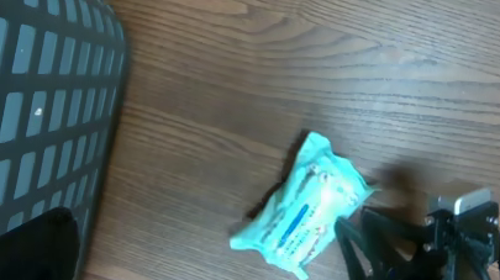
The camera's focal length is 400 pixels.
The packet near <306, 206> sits 10 in from the gripper's fingertips.
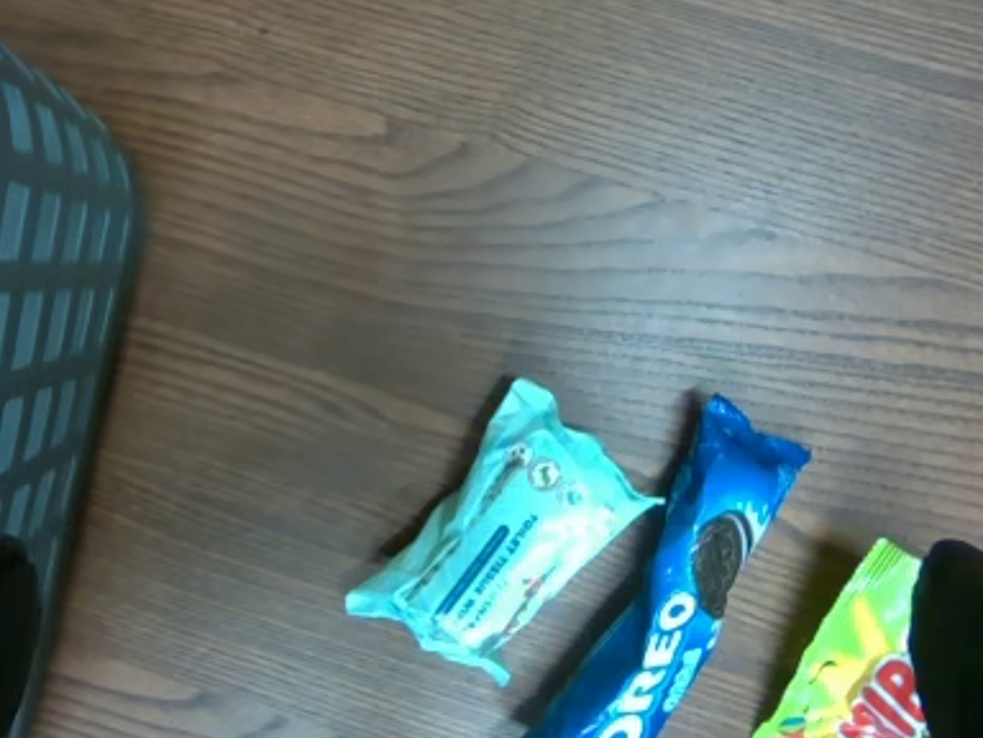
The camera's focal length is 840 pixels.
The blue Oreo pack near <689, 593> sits 11 in from the gripper's fingertips.
